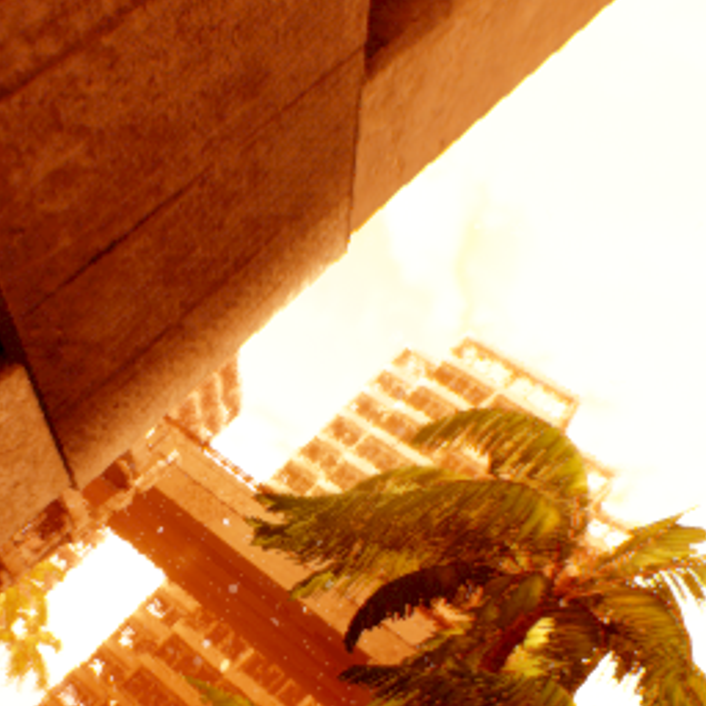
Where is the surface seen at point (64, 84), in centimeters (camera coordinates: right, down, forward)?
(-30, -26, 93)

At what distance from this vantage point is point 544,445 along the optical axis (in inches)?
480

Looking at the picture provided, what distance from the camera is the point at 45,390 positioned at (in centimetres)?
113

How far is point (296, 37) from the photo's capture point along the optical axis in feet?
4.04

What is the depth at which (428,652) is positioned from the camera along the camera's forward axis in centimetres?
1361

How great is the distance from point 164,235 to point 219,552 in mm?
42980

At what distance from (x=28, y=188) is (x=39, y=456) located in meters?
0.41

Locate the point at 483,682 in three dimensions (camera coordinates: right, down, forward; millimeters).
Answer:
(1392, 3550, 9243)

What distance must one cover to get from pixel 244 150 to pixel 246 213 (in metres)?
0.11

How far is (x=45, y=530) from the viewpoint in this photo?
31920mm

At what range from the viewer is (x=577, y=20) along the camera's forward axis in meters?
2.01

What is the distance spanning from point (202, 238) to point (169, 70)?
0.26 meters

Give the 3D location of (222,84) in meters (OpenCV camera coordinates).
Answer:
(-0.17, -0.31, 1.15)

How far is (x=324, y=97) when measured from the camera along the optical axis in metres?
1.35

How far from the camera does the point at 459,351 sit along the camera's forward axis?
73551 mm

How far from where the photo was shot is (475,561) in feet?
44.9

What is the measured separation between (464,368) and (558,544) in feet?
191

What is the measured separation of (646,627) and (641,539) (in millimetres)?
2705
